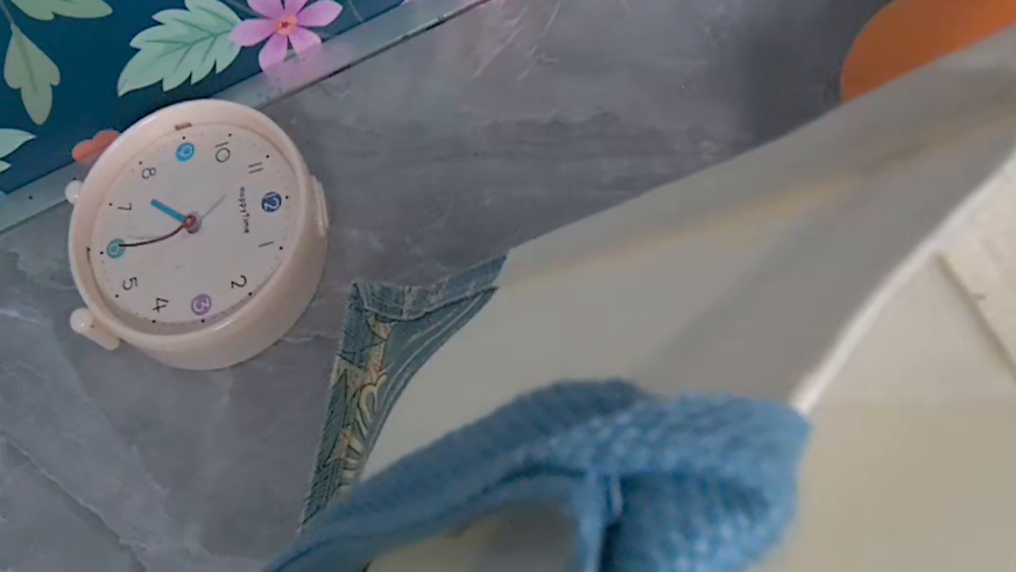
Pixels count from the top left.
**How far away does the clock sit from the point where this was shot?**
39.0 cm

**I'm curious how wide the clock is.**
13.1 cm

